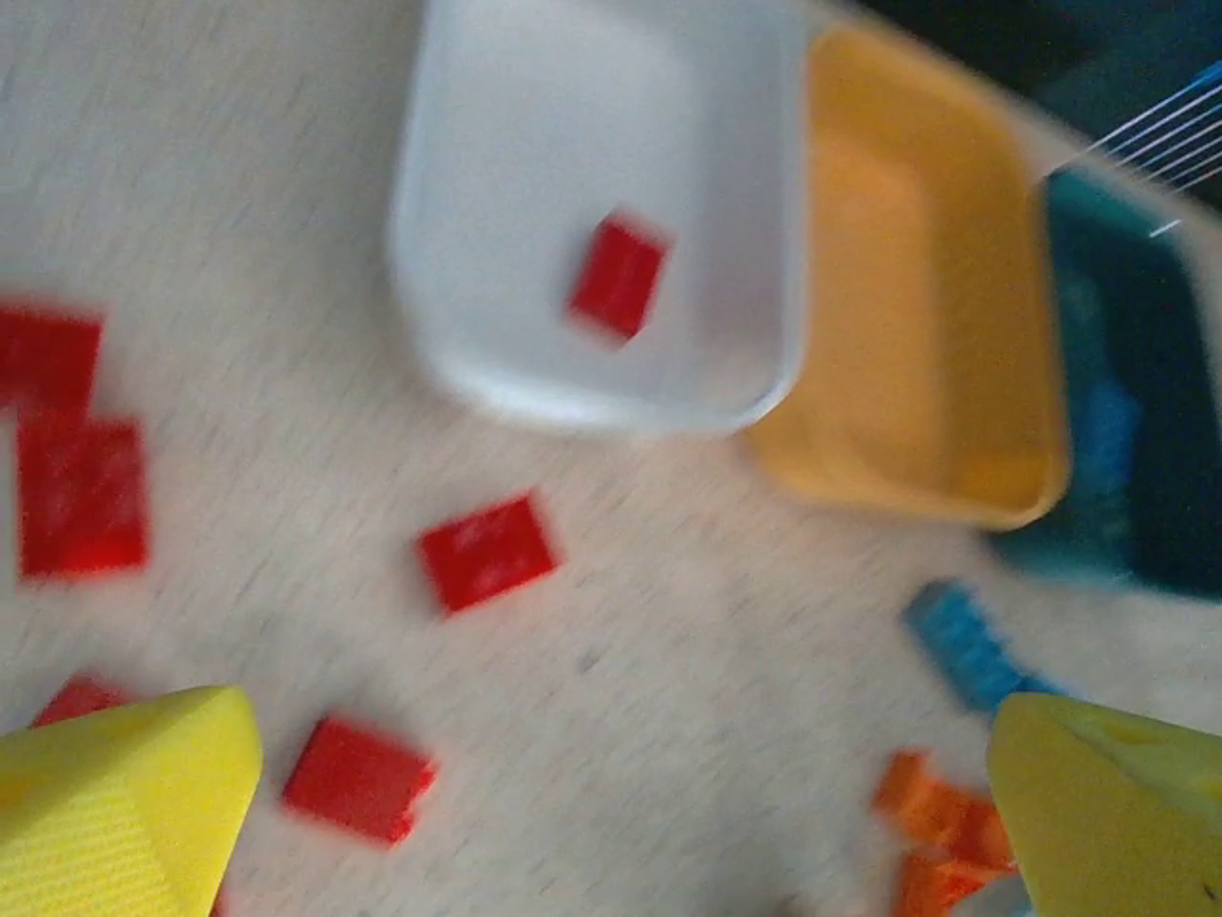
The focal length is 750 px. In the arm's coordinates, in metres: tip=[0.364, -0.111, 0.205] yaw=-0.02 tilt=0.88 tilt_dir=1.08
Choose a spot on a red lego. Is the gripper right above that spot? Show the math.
Red lego: at (358, 782)
Where the gripper would land: (360, 693)
Gap right in the picture ≈ 0.000 m
Gap up in the picture ≈ -0.028 m
Picture right, in the arm's axes = (cos(yaw), sin(yaw)) = (cos(-0.02), sin(-0.02)) = (1.000, -0.020)
Picture up, in the arm's axes = (-sin(yaw), cos(yaw)) = (0.020, 1.000)
Move = gap right · picture right + gap up · picture up = 0.000 · (1.000, -0.020) + (-0.028) · (0.020, 1.000) = (-0.001, -0.028) m
Target = tip + move = (0.364, -0.111) + (-0.001, -0.028) = (0.363, -0.139) m
Length of the move = √((-0.001)² + (-0.028)²) = 0.028 m
Lined up (within 0.02 m)? 0.028 ≥ 0.02, so no
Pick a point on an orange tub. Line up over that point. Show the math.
Orange tub: at (923, 409)
Where the gripper would land: (360, 693)
Gap right in the picture ≈ 0.289 m
Gap up in the picture ≈ 0.150 m
Picture right, in the arm's axes = (cos(yaw), sin(yaw)) = (cos(-0.02), sin(-0.02)) = (1.000, -0.020)
Picture up, in the arm's axes = (-sin(yaw), cos(yaw)) = (0.020, 1.000)
Move = gap right · picture right + gap up · picture up = 0.289 · (1.000, -0.020) + 0.150 · (0.020, 1.000) = (0.292, 0.144) m
Target = tip + move = (0.364, -0.111) + (0.292, 0.144) = (0.656, 0.033) m
Length of the move = √(0.292² + 0.144²) = 0.326 m
Lined up already (within 0.02 m)? 0.326 ≥ 0.02, so no
